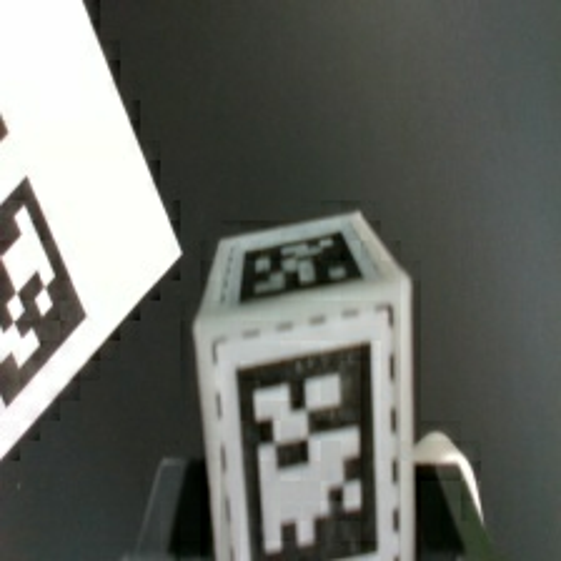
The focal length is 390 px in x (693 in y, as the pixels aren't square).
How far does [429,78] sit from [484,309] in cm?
8.5

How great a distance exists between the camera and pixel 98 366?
8.29 inches

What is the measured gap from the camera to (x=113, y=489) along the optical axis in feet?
0.71

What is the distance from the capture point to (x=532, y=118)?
235 mm

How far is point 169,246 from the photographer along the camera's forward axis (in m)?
0.21

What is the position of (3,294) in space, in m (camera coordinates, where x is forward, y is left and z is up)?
(0.201, 0.142, -0.005)

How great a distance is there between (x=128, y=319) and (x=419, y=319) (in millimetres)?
165

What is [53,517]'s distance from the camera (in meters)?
0.21

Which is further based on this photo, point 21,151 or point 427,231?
point 427,231

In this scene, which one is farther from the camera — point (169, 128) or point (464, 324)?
point (464, 324)

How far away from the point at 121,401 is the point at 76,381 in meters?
0.02

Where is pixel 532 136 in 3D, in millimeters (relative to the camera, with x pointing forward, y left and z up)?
(236, -147, 47)

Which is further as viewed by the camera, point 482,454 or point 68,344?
point 482,454

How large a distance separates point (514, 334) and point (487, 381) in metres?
0.02

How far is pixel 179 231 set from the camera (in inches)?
8.31

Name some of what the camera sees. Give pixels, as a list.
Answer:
- small tagged block (301, 376)

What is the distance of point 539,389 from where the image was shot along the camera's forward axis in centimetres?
25.0

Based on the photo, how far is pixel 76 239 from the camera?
8.01 inches
